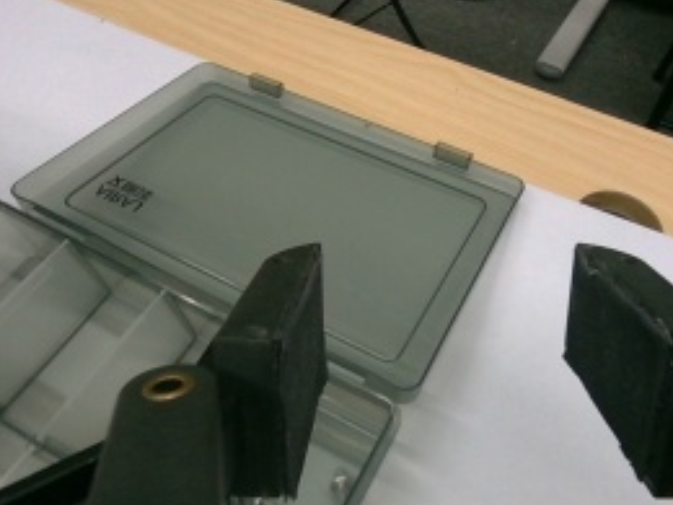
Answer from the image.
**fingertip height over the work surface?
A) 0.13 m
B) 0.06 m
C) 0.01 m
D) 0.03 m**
A

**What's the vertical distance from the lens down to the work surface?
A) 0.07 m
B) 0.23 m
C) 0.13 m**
B

